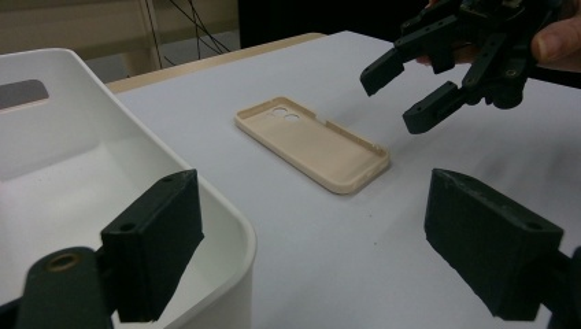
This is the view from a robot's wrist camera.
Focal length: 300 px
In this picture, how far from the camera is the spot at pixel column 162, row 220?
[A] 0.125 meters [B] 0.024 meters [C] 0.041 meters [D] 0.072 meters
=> [D] 0.072 meters
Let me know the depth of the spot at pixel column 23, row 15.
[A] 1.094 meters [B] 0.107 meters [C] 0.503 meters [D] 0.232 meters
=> [A] 1.094 meters
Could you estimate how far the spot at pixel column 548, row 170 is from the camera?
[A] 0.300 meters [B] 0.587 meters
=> [A] 0.300 meters
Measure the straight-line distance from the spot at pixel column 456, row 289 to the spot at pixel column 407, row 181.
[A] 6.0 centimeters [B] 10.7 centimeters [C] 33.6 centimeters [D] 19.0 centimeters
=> [B] 10.7 centimeters
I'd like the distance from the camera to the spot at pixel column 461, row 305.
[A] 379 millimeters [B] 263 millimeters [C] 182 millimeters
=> [C] 182 millimeters
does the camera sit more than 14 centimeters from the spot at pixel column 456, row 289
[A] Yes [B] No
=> [A] Yes
